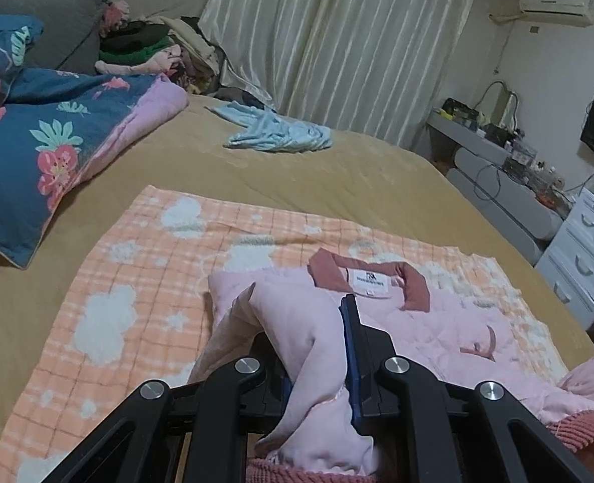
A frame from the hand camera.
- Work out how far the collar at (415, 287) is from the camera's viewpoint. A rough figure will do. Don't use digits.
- Fifty-five centimetres.
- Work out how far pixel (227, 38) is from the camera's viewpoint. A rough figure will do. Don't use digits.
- Two hundred twelve centimetres.
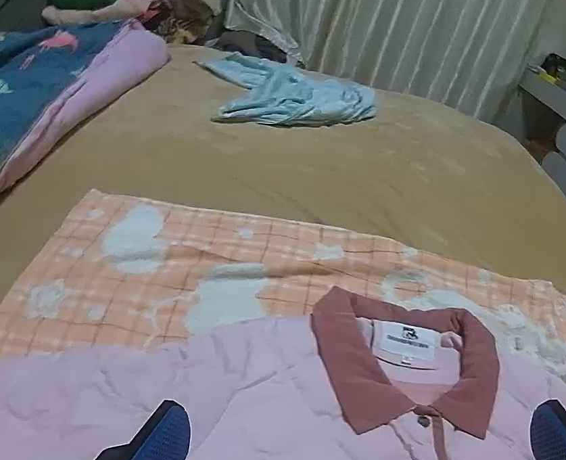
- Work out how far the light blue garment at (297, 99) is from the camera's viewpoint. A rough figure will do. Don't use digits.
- One hundred six centimetres.
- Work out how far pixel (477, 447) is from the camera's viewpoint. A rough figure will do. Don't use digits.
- Thirty-six centimetres.
